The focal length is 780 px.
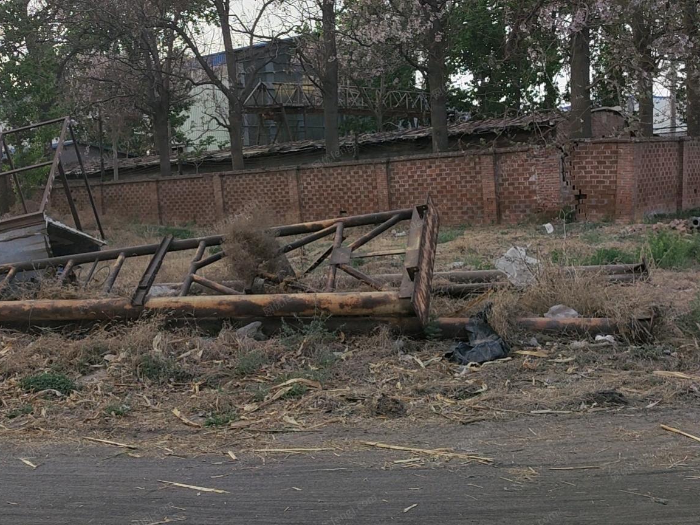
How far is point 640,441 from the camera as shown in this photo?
4767 mm

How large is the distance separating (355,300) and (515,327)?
1484 millimetres

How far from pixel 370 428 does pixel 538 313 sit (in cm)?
314

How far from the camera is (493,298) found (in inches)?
305

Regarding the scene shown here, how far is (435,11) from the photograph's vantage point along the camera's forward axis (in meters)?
19.6

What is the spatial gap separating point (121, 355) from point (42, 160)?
19767 mm

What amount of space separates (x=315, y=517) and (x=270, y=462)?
85 centimetres

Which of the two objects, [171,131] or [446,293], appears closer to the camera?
[446,293]

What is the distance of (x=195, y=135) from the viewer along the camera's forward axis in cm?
4566

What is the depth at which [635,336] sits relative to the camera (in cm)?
697

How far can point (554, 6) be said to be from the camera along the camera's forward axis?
52.4ft

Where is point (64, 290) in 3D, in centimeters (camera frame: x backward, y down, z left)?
(-838, 32, 318)

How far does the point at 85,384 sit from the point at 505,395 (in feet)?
11.0

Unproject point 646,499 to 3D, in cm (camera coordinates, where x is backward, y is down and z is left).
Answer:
(-392, 114, -142)

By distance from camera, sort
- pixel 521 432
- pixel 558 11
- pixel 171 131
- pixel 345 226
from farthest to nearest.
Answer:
pixel 171 131 → pixel 558 11 → pixel 345 226 → pixel 521 432

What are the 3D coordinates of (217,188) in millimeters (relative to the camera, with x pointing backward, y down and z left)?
(-24588, -2391, 4243)

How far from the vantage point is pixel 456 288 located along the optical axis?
28.5 ft

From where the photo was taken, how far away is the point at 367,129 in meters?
38.4

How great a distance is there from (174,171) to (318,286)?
90.9 ft

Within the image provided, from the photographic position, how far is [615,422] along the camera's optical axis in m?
5.15

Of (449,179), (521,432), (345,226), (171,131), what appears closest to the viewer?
(521,432)

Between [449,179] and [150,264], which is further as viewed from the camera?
[449,179]

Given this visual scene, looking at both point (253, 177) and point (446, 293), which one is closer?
point (446, 293)
